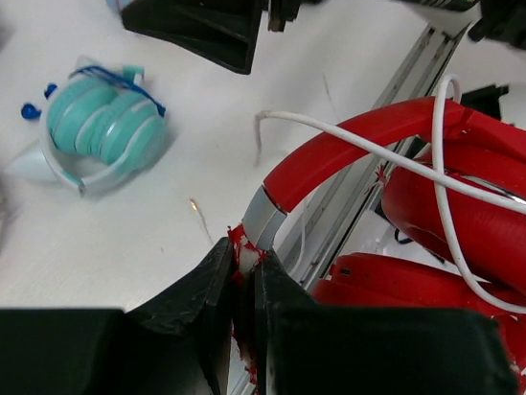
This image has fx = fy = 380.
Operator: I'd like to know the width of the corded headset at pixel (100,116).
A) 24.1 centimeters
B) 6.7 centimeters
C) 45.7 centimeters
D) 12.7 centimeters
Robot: D
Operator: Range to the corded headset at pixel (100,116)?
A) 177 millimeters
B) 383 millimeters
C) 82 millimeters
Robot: B
